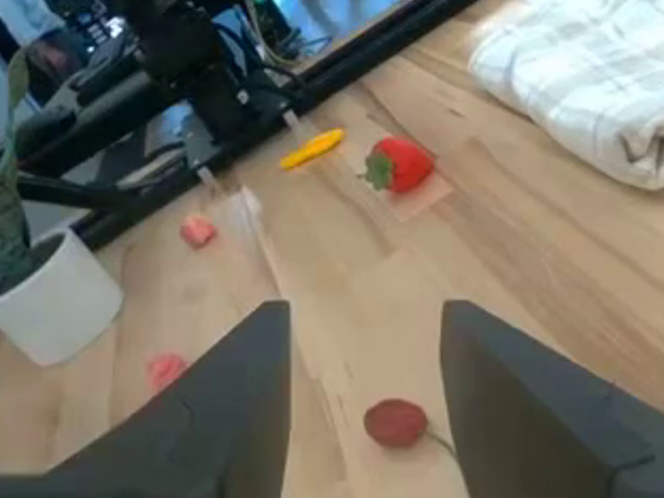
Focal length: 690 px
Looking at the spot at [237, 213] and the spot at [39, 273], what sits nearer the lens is the spot at [39, 273].
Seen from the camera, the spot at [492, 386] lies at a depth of 3.3 in.
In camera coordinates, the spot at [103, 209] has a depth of 29.2 in.
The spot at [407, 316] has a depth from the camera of 15.1 in.
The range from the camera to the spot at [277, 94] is 28.9 in.
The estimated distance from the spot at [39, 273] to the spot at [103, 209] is 8.7 in.
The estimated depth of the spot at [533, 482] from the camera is 3.0 in.
